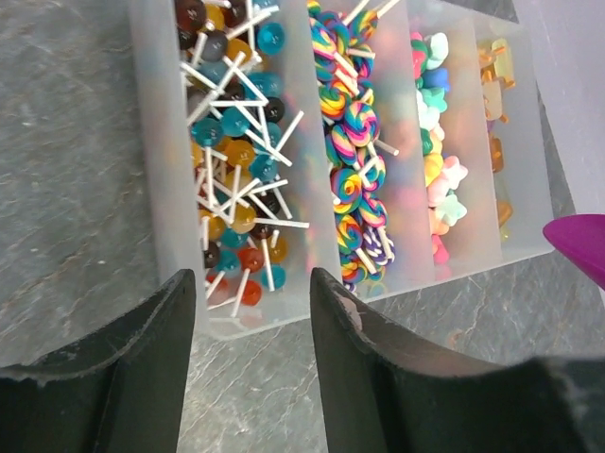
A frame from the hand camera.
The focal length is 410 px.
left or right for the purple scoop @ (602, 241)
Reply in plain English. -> I'd say right.
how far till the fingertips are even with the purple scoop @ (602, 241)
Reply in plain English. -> 0.067 m along the approach axis.
